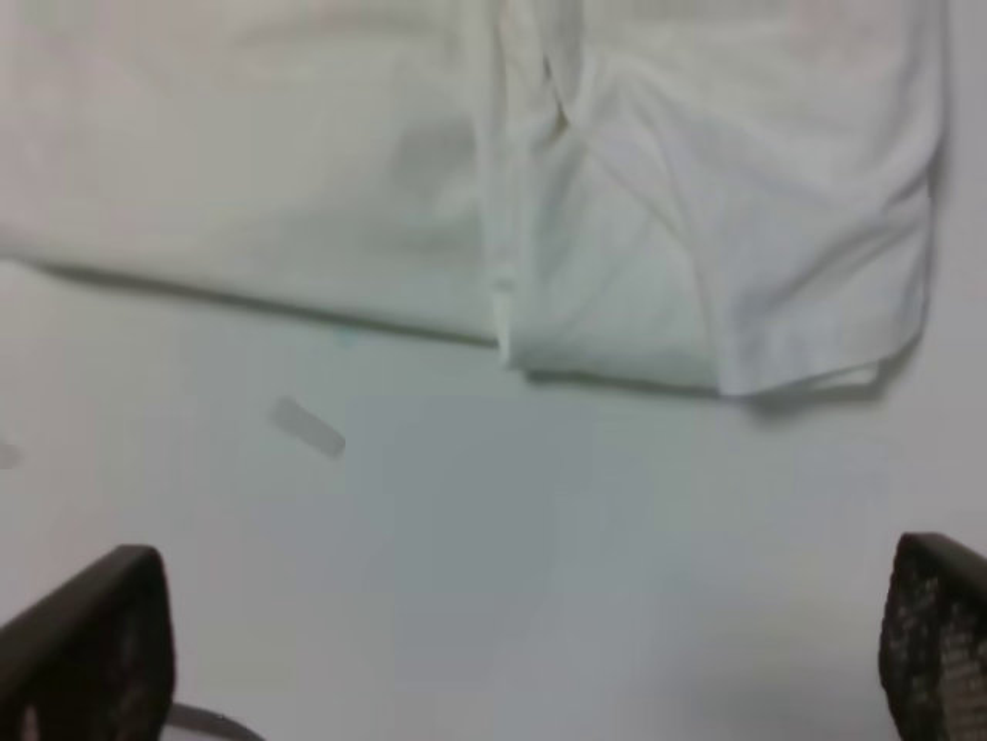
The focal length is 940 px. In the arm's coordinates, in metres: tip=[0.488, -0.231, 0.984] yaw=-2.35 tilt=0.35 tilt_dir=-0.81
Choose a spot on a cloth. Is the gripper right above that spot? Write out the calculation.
Cloth: at (680, 186)
Where the gripper would land: (473, 419)
Offset right in the picture ≈ 0.073 m
Offset up in the picture ≈ 0.086 m
Picture right, in the arm's axes = (cos(yaw), sin(yaw)) = (cos(-2.35), sin(-2.35)) = (-0.703, -0.711)
Picture up, in the arm's axes = (-sin(yaw), cos(yaw)) = (0.711, -0.703)
Move = offset right × picture right + offset up × picture up = 0.073 × (-0.703, -0.711) + 0.086 × (0.711, -0.703) = (0.010, -0.112) m
Target = tip + move = (0.488, -0.231) + (0.010, -0.112) = (0.498, -0.343) m
Length of the move = √(0.010² + (-0.112)²) = 0.112 m
Lined up (within 0.02 m)? 0.112 ≥ 0.02, so no
